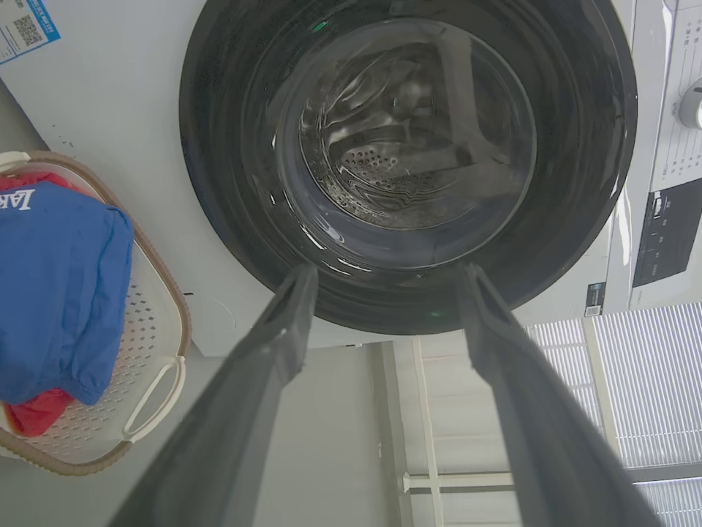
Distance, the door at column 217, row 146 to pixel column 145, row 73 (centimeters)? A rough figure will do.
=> 11
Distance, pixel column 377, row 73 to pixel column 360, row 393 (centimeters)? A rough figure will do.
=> 147
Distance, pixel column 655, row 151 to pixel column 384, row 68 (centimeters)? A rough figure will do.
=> 34
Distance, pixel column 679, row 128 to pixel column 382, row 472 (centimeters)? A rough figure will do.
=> 182
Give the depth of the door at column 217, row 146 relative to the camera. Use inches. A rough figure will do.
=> 17
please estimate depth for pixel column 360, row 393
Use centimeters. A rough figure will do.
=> 164
